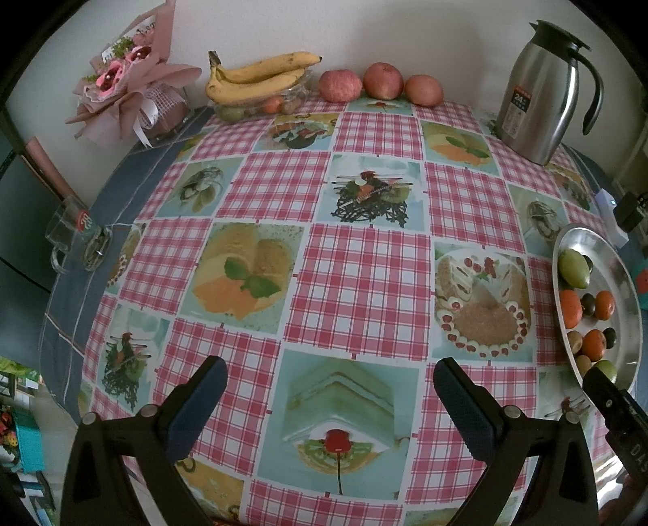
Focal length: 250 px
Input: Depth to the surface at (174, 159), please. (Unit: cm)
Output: 35.6 centimetres
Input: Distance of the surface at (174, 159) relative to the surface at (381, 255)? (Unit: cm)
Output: 41.5 centimetres
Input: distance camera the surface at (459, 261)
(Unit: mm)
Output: 224 millimetres
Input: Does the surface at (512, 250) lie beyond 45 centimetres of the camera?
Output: no
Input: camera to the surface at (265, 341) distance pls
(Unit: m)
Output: 0.210 metres
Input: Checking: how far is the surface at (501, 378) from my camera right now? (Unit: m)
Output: 0.175 metres
